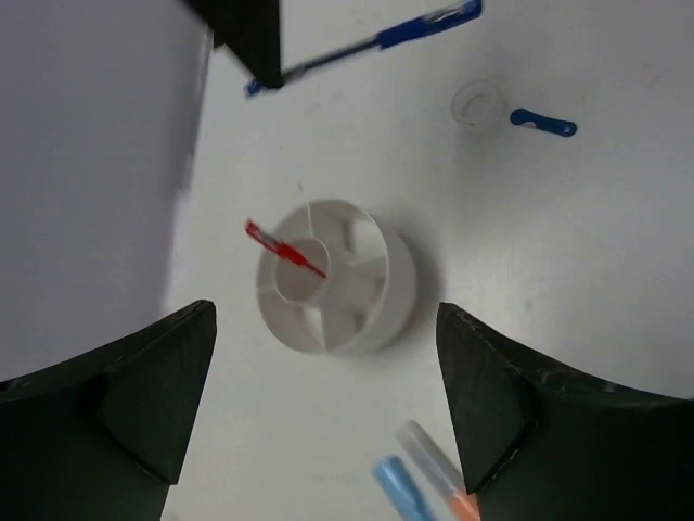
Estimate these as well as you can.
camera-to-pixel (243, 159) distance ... 0.634 m
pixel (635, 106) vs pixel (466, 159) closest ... Pixel (635, 106)
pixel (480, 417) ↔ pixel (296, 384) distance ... 0.426 m
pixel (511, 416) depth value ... 0.083 m
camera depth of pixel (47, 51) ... 0.537 m
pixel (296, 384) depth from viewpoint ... 0.505 m
